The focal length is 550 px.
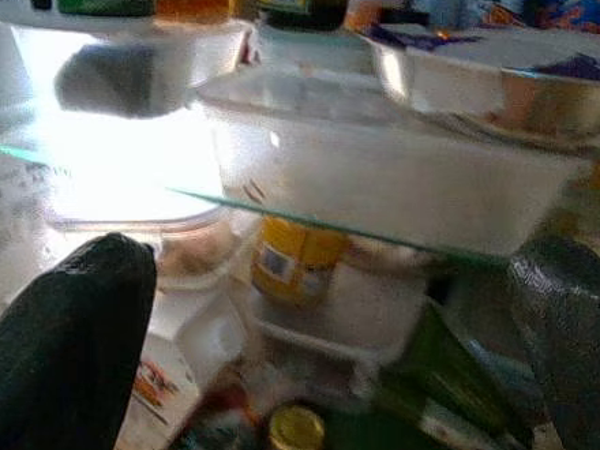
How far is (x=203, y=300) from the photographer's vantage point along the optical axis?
14.02 inches

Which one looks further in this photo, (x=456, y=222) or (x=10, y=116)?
(x=10, y=116)

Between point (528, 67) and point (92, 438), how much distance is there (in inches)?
6.81

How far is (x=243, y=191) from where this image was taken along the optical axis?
253 millimetres

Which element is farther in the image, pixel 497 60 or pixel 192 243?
pixel 192 243

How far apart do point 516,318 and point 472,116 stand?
11.4 centimetres

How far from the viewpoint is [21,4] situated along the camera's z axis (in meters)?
0.273

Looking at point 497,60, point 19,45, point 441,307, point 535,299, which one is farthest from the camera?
point 441,307

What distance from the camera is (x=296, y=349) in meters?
0.379

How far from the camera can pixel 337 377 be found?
14.72 inches

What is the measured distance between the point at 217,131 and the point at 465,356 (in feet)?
0.785

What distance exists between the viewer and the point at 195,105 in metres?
0.239

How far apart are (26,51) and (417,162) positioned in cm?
25.3

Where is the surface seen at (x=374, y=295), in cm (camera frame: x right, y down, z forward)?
(5.5, 5.3, 41.4)

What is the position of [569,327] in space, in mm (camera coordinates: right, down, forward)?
(39, 15, 80)

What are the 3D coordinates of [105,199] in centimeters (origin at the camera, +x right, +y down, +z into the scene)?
(-12.9, -1.7, 36.1)

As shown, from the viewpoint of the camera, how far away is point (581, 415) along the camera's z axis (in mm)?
79

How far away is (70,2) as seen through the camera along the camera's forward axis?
0.883 ft

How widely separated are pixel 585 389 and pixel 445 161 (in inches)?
5.60

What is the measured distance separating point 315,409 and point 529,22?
325 millimetres

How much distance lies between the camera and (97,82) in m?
0.321

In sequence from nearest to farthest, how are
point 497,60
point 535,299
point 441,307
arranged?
point 535,299, point 497,60, point 441,307
